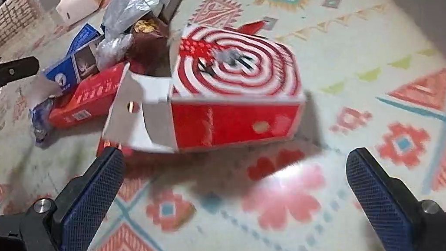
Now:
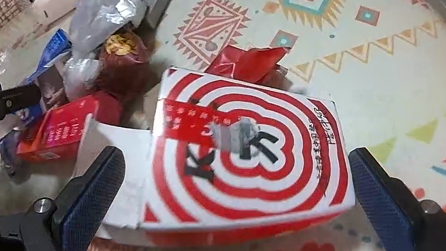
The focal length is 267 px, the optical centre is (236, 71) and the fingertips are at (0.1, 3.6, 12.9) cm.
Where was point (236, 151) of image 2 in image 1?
[227, 62]
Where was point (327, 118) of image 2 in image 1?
[286, 53]
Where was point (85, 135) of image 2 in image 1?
[121, 84]
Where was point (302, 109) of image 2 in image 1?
[270, 47]
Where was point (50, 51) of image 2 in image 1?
[79, 40]
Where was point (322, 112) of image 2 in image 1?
[283, 49]
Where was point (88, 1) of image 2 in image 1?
out of view
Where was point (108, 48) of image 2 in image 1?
[137, 28]
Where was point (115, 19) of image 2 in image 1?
[142, 7]
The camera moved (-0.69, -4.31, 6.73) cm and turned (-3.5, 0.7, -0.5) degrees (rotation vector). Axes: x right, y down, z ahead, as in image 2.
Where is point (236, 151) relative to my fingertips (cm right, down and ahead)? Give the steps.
Match in image 1: (227, 62)
Lens distortion: small
Corrected for the turn = (227, 62) rotated by (3.5, -0.7, 0.5) degrees = (224, 46)
Shift in y = 46 − 151 = -105 px
Pixels from centre = 46 − 71 = -25 px
Depth = (focal length × move down − pixels from centre × move ahead) / shift = (267 × (-4.31) − (-25) × 6.73) / (-105) = (-1150.77 − (-168.25)) / (-105) = -982.52 / (-105) = 9.4 cm
Right of the camera = (x − centre x) × depth / focal length = (236 − 236) × 9.4 / 267 = 0.0 cm
Down from the camera = (y − centre y) × depth / focal length = (151 − 71) × 9.4 / 267 = 2.8 cm
From the fingertips = (right, down, depth) − fingertips = (0.0, 2.8, 9.4) − (0.1, 3.6, 12.9) = (-0.1, -0.8, -3.5) cm
Between the fingers? maybe
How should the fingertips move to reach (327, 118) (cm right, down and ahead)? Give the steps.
Match in image 1: (286, 53)
Lens distortion: small
Corrected for the turn = (286, 53) rotated by (3.5, -0.7, 0.5) degrees = (283, 37)
Shift in y = 37 − 118 = -81 px
Pixels from centre = 37 − 71 = -34 px
Depth = (focal length × move down − pixels from centre × move ahead) / shift = (267 × (-4.31) − (-34) × 6.73) / (-81) = (-1150.77 − (-228.82)) / (-81) = -921.95 / (-81) = 11.4 cm
Right of the camera ≈ 4.1 cm
Down from the camera ≈ 2.1 cm
From the fingertips = (right, down, depth) − fingertips = (4.1, 2.1, 11.4) − (0.1, 3.6, 12.9) = (4.0, -1.5, -1.5) cm
Between the fingers? no
